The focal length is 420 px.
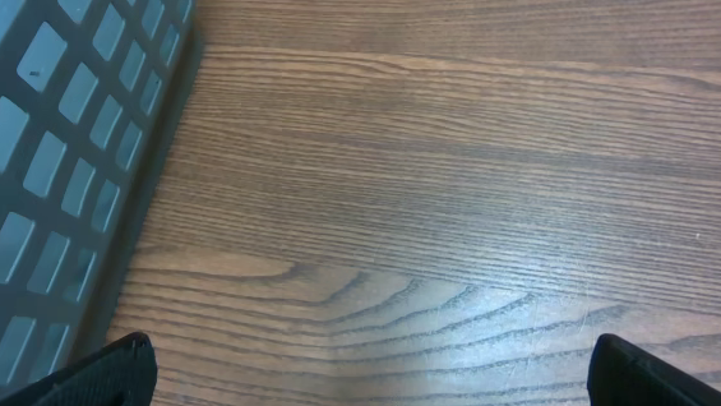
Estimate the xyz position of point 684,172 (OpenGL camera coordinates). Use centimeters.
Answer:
(19.3, 1.8, -24.3)

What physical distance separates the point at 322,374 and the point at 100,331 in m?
0.13

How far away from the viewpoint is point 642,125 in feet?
0.85

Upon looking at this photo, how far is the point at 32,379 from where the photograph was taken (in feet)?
0.55

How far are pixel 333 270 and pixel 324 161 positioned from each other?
7.3cm

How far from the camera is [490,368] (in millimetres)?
212

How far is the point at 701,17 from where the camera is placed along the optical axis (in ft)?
0.94

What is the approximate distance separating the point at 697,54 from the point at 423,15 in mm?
188

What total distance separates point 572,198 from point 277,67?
0.721ft

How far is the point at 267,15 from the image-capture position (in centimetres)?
32.9

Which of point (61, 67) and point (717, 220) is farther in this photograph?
point (717, 220)

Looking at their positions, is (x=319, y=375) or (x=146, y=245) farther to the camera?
(x=146, y=245)

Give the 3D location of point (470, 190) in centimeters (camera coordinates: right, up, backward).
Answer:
(6.7, 0.7, -25.2)

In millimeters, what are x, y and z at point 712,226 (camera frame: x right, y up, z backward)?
(199, -13, -229)

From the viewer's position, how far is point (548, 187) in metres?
0.25

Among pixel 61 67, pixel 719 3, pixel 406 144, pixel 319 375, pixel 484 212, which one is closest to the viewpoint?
pixel 61 67

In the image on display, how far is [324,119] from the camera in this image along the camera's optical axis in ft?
0.93

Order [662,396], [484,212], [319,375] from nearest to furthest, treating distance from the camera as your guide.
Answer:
[662,396], [319,375], [484,212]

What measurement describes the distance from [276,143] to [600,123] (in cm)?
21.1

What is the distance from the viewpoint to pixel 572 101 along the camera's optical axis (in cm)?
27.0

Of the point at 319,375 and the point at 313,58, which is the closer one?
the point at 319,375

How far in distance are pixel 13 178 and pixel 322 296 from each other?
14.8 cm

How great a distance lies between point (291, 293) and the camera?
9.39 inches
